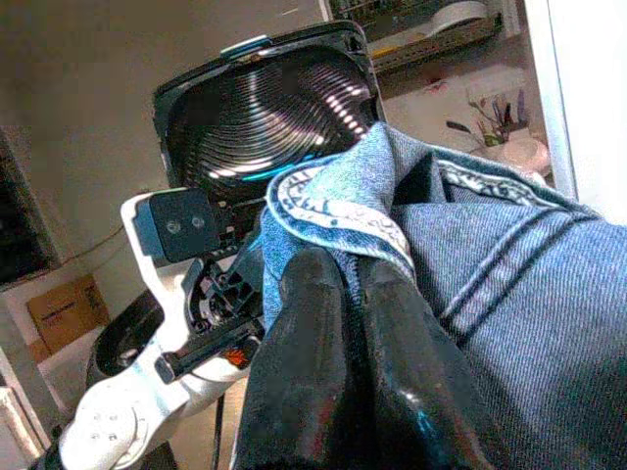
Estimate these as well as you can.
In this image, the depth of the spot at (130,214) is roughly two hundred seven millimetres.
Along the camera's viewing axis, the spot at (168,265) is two hundred ten millimetres out.
The spot at (506,391) is at a depth of eighty-nine millimetres.
As for the spot at (439,293) and the spot at (429,171), the farther away is the spot at (429,171).
The spot at (293,231) lies at roughly ninety-nine millimetres from the camera.
The z-distance from the camera to the spot at (506,401) is eighty-eight millimetres.
The vector from the spot at (506,391) to the spot at (130,214) has a length of one hundred eighty-eight millimetres.
